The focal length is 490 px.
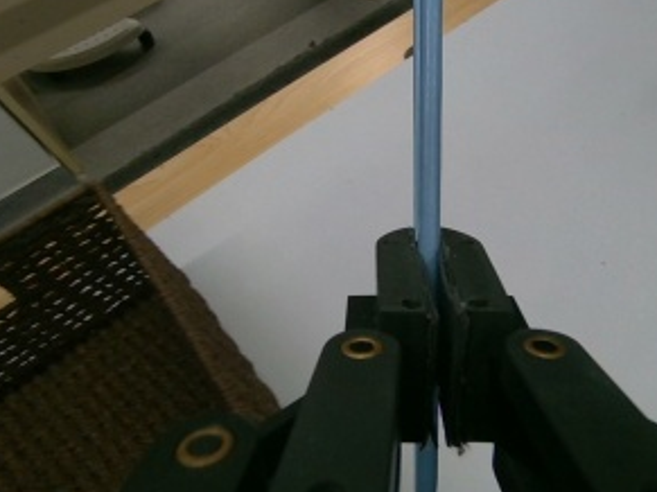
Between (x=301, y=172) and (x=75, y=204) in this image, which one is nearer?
(x=75, y=204)

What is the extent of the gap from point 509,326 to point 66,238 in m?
0.357

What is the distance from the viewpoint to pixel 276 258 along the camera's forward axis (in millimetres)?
424

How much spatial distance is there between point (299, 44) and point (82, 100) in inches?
28.59

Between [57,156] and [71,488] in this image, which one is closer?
[71,488]

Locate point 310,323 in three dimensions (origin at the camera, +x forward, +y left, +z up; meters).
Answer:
(0.383, 0.013, -0.060)

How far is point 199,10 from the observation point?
1.795 m

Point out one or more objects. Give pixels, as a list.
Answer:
- light blue hanger (427, 116)

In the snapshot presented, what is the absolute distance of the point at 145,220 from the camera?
0.507 metres

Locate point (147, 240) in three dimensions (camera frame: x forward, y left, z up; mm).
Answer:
(332, 117, 4)

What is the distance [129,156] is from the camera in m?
1.435

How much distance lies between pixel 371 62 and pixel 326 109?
0.085 metres

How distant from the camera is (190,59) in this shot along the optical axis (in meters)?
1.633

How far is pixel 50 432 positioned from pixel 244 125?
341mm

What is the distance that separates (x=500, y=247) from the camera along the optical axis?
14.87 inches

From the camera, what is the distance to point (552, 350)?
0.067m

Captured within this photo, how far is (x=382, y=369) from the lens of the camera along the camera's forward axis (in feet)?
0.212

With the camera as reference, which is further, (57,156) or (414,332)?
(57,156)
